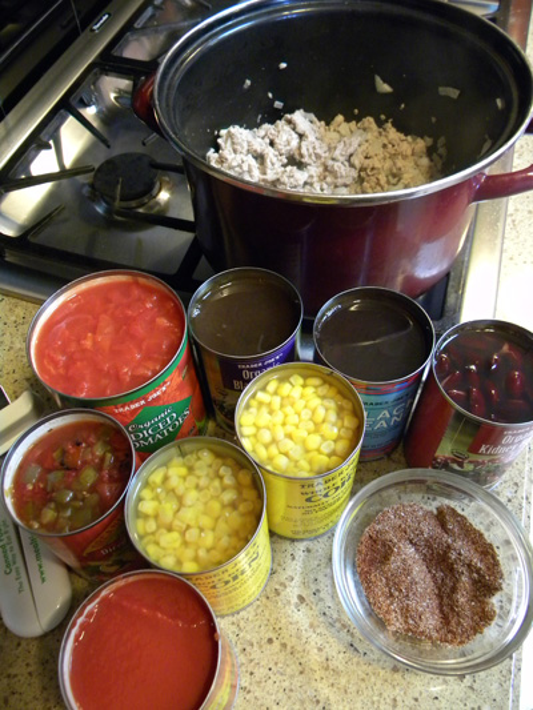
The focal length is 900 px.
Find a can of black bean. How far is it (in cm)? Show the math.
Position in the image: (241, 332)
Opposite edges: (215, 417), (264, 269)
Span in pixels = sqrt((264 - 215)**2 + (417 - 269)**2) = 156 px
Real span ~ 10.4 cm
Distance = focal length * real span / span in pixels = 900 * 10.4 / 156 = 60.0 cm
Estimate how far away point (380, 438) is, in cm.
60.7
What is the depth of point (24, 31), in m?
0.80
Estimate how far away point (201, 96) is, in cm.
68.4
